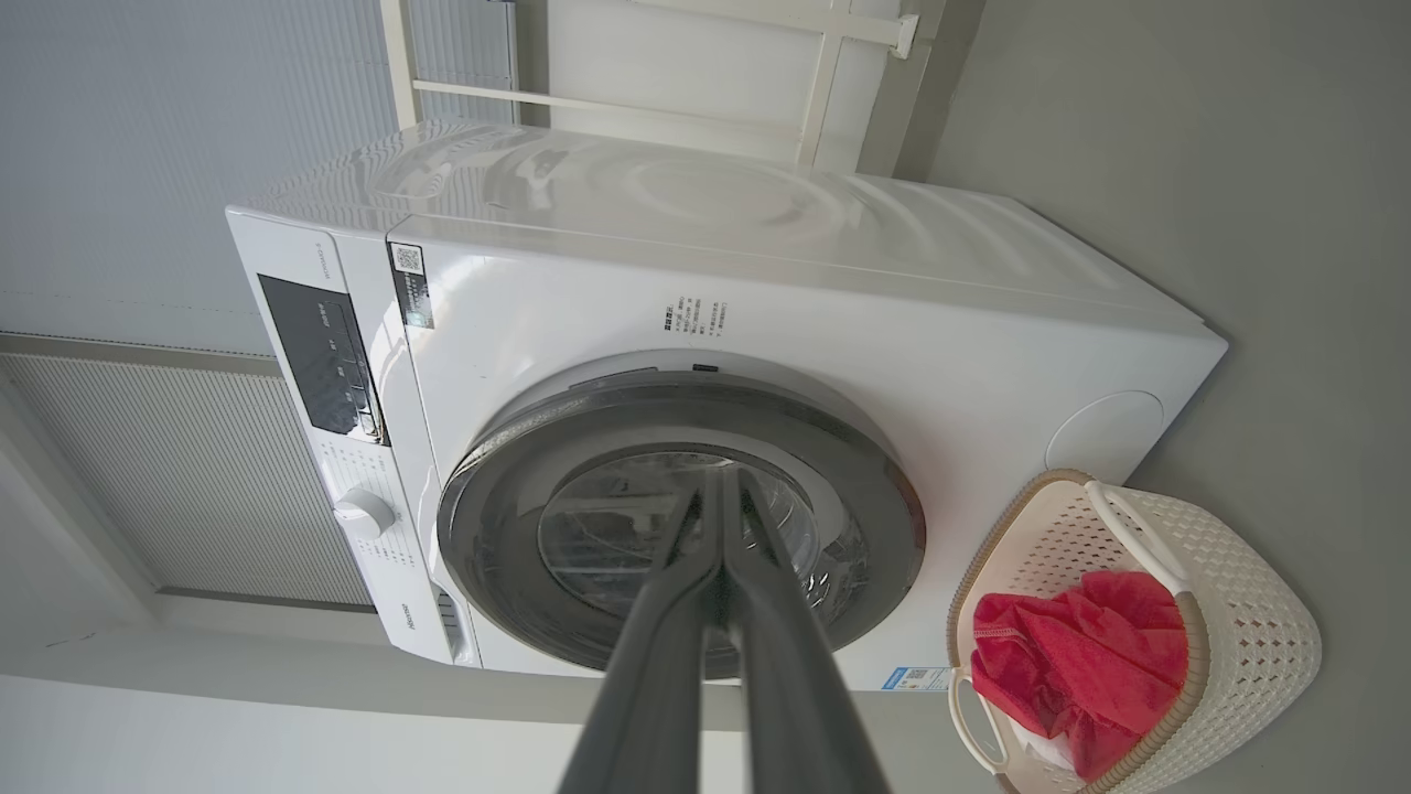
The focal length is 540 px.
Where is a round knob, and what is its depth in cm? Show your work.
Pixel: (365, 516)
Opposite edges: (343, 495), (382, 533)
Span in the image = sqrt((382 - 343)**2 + (533 - 495)**2) = 54 px
Real span ~ 4.9 cm
Depth = focal length * real span / span in the image = 540 * 4.9 / 54 = 49.0 cm
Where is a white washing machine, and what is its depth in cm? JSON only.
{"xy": [585, 315], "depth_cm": 41.4}
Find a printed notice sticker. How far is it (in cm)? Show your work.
Pixel: (698, 315)
Opposite edges: (665, 313), (725, 319)
Span in the image = sqrt((725 - 665)**2 + (319 - 313)**2) = 60 px
Real span ~ 4.6 cm
Depth = focal length * real span / span in the image = 540 * 4.6 / 60 = 41.4 cm
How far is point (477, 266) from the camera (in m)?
0.391
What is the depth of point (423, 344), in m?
0.424
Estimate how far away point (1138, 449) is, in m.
0.458
